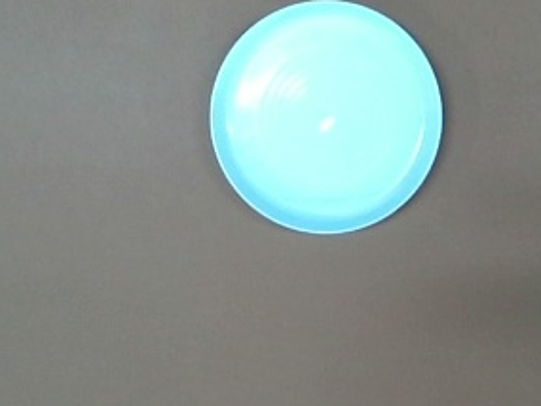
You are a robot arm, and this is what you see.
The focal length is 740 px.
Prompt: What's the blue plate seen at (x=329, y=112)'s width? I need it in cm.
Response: around 18.5 cm

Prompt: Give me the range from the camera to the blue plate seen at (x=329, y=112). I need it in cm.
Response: around 60.1 cm

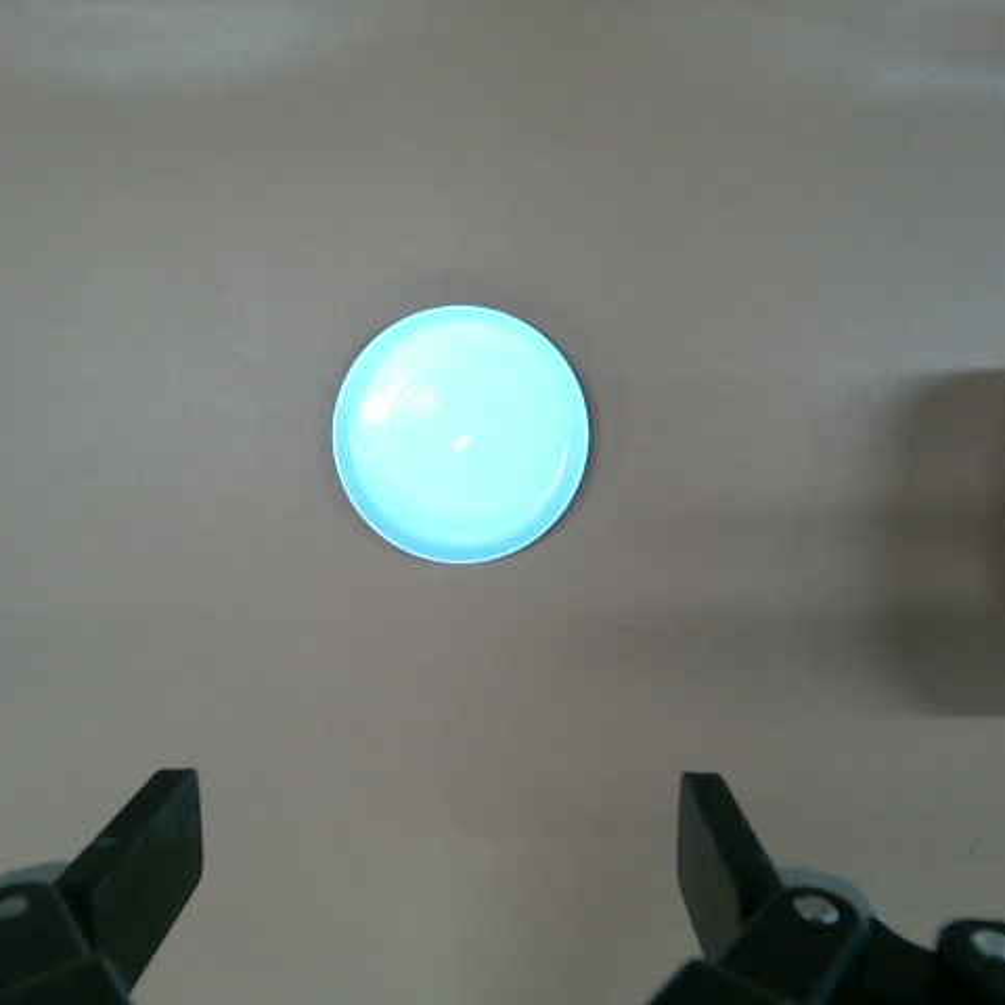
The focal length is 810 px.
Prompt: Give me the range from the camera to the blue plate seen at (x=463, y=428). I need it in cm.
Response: around 60.1 cm

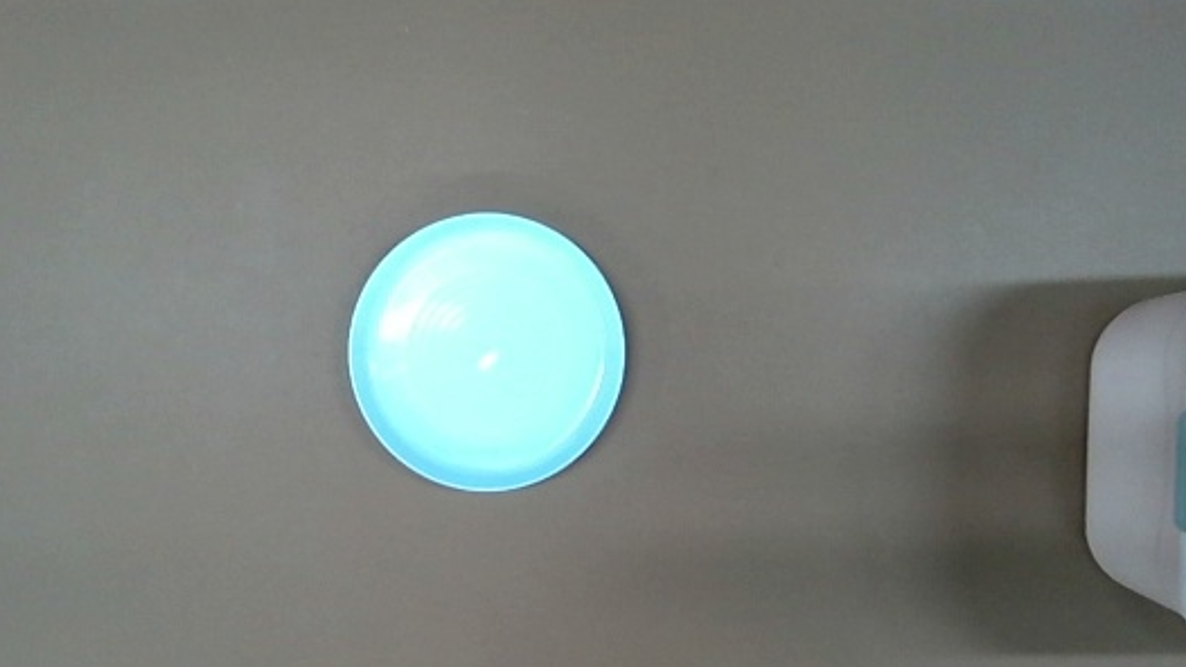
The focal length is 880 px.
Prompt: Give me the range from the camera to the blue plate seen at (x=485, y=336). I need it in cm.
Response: around 59.9 cm

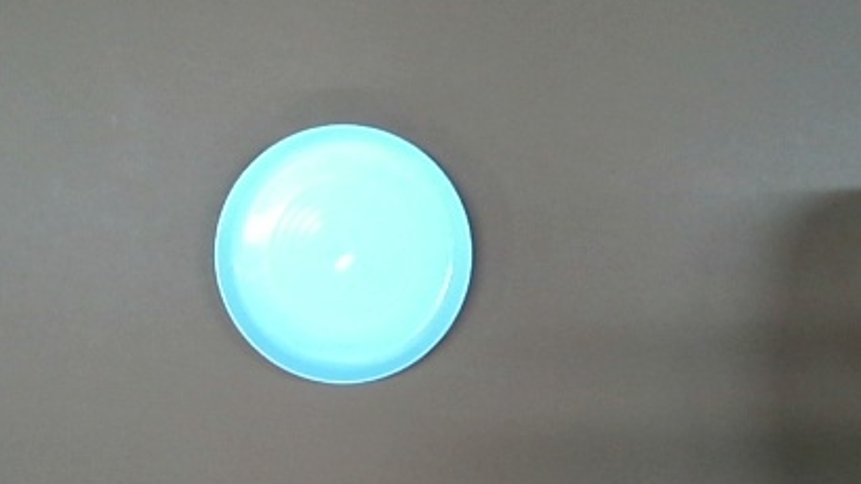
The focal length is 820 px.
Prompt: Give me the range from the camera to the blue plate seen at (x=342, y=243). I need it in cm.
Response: around 60.1 cm

